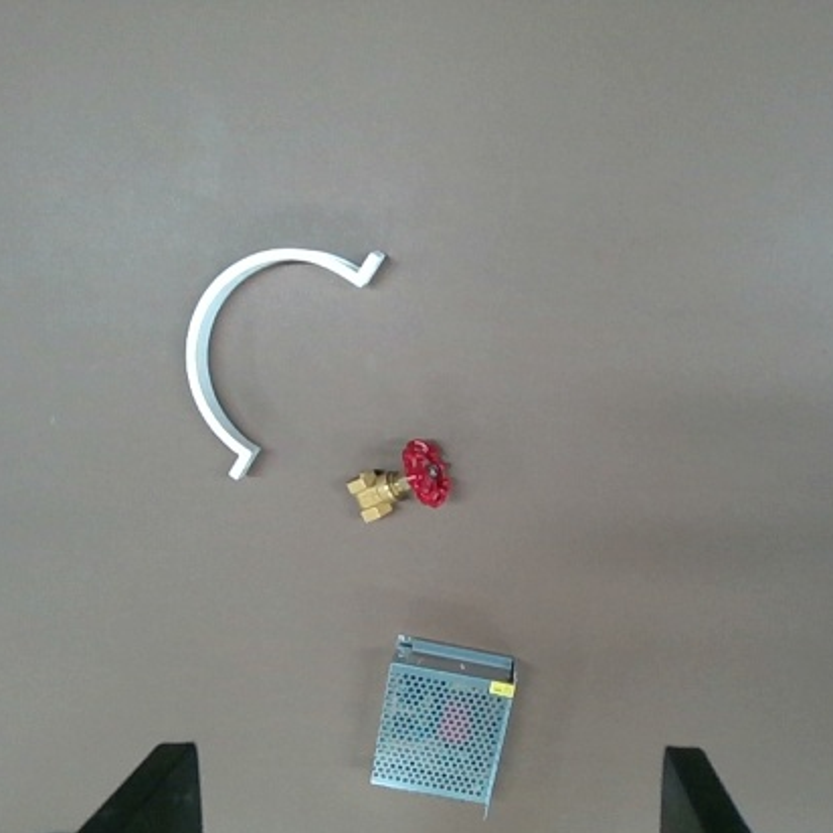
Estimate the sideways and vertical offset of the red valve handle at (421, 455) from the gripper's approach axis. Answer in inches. 1.3in to the left, 2.1in up
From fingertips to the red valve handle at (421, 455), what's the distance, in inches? 16.5in
